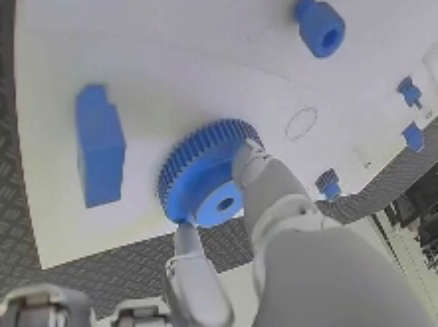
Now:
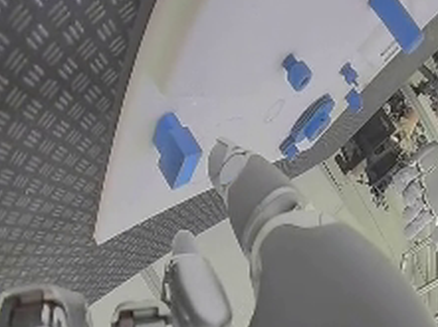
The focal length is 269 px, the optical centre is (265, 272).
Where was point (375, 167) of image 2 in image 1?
[428, 227]
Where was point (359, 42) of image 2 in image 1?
[424, 46]
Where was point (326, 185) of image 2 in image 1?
[375, 241]
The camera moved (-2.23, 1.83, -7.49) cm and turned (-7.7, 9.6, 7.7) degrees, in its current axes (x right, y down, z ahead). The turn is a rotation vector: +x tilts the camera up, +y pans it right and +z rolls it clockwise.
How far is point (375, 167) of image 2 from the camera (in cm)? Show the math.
In image 1: (428, 227)
Lens distortion: too large to triangulate
Depth ~ 185.9 cm
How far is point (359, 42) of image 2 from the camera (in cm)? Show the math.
In image 1: (424, 46)
Lens distortion: too large to triangulate
Depth ~ 21.4 cm
